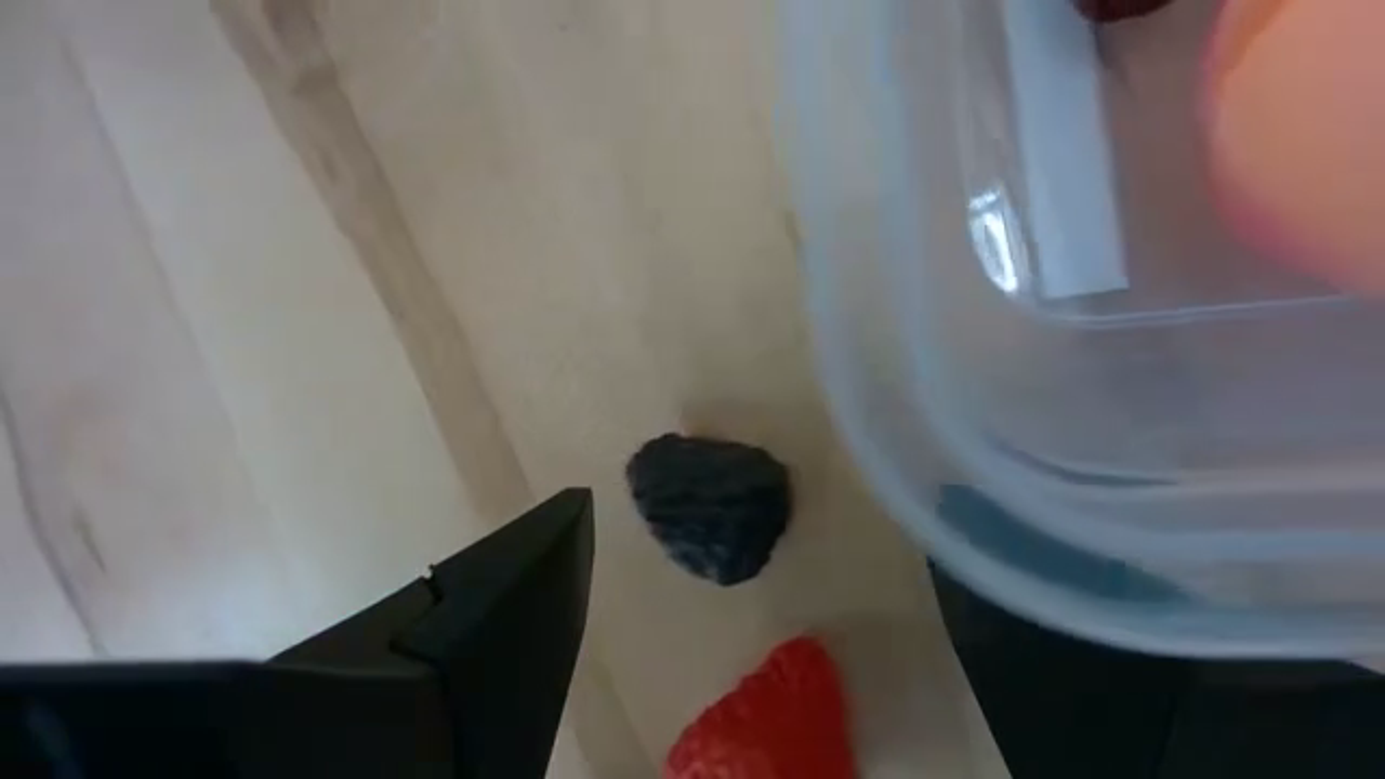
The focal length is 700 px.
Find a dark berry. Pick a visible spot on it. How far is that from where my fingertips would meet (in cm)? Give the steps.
Where the fingertips would meet: at (763, 519), depth ≈ 11.0 cm
Dark berry: at (710, 505), depth ≈ 11.3 cm
Forward = object depth - fingertip depth = 11.3 - 11.0 = 0.3 cm
Right of the fingertips ≈ -0.8 cm
Down from the fingertips ≈ -0.2 cm
Total distance = √(forward² + right² + down²) = √(0.3² + (-0.8)² + (-0.2)²) = 0.9 cm
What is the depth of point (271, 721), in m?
0.038
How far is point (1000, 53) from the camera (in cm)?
11.4
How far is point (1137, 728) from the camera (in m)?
0.063
